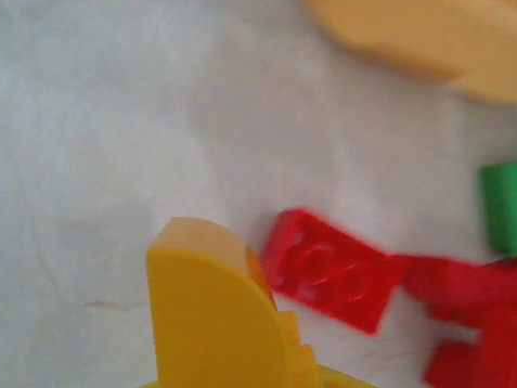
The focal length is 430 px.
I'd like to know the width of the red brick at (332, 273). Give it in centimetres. 3.0 centimetres
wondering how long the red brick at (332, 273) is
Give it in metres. 0.051 metres
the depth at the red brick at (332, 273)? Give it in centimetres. 15.6 centimetres
